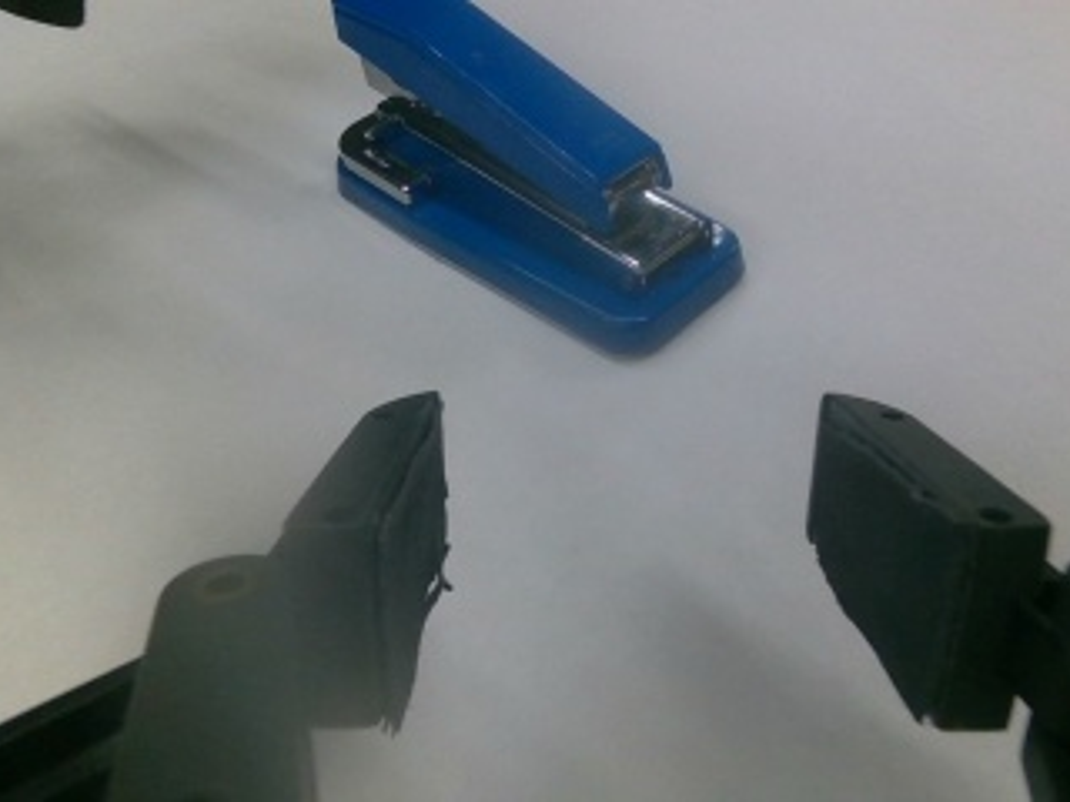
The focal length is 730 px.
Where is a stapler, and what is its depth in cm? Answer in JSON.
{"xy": [526, 158], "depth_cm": 17.9}
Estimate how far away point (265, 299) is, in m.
0.207
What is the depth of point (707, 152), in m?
0.234
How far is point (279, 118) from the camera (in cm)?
27.6
